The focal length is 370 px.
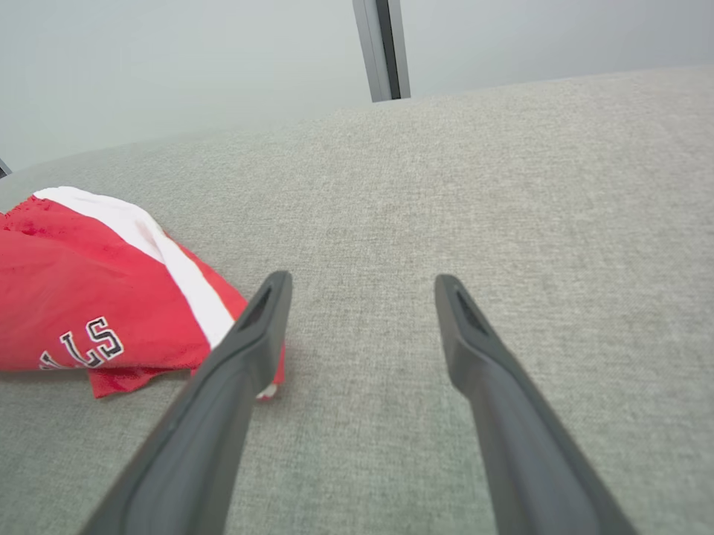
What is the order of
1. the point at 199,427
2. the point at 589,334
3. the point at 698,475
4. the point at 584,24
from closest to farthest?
the point at 199,427 < the point at 698,475 < the point at 589,334 < the point at 584,24

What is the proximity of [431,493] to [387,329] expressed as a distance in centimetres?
6.1

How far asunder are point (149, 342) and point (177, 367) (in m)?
0.015

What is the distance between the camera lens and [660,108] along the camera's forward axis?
0.236 m

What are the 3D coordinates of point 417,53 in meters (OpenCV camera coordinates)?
(0.101, -0.357, 0.598)

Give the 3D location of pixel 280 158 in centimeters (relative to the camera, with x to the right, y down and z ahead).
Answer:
(-6.2, -8.8, 29.5)

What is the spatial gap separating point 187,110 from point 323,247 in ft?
2.301

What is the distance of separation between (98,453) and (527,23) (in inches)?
27.36

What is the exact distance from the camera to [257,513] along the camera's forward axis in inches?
4.64

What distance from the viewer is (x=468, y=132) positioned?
0.261 metres

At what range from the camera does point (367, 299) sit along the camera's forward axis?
6.51 inches

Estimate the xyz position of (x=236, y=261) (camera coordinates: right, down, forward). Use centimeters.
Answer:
(-6.8, -0.4, 20.7)

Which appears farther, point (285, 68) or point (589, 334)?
point (285, 68)

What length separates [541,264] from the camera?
0.158 metres

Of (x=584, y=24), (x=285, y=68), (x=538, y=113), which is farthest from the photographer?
(x=285, y=68)

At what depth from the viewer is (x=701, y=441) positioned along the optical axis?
10.1cm

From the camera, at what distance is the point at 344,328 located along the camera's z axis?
158 millimetres

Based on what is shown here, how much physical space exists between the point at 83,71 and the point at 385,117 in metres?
0.742

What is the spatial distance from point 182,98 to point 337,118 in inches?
20.85

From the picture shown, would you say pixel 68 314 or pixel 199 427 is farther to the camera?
pixel 68 314

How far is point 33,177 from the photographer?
451 millimetres

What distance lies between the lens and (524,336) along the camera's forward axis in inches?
5.37

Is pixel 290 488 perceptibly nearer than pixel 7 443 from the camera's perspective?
Yes
